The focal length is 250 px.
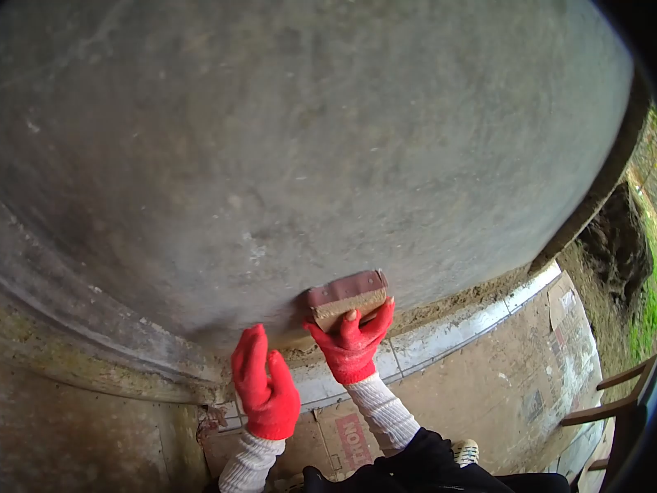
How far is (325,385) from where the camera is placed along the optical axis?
1.705 feet

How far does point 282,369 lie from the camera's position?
0.833ft

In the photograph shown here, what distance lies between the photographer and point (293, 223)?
0.200m

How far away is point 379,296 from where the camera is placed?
29.0cm

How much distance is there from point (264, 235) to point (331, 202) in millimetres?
60

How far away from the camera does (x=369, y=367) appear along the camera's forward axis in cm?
36.0

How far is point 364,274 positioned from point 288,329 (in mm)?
195

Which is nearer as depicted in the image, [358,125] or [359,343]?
[358,125]

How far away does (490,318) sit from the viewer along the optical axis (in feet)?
1.960

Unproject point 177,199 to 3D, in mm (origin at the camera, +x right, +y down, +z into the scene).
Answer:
(-98, -32, 143)

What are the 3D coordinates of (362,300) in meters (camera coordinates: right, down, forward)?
(0.040, 0.063, 0.288)

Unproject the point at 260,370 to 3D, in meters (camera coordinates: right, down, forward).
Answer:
(-0.070, 0.133, 0.240)

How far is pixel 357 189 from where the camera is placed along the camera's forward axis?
0.190 meters

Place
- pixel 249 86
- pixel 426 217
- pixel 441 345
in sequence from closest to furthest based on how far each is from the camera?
pixel 249 86, pixel 426 217, pixel 441 345

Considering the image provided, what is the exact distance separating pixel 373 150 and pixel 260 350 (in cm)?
21.6

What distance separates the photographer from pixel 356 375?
0.343 metres

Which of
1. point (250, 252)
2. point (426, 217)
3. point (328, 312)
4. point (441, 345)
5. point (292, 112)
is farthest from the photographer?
point (441, 345)

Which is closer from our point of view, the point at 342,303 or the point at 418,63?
the point at 418,63

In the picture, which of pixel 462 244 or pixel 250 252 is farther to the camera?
pixel 462 244

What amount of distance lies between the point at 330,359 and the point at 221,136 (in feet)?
1.066

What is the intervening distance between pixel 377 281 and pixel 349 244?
76mm

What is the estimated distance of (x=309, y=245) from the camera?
22.9 centimetres

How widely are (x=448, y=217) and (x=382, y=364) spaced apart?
42.6 centimetres
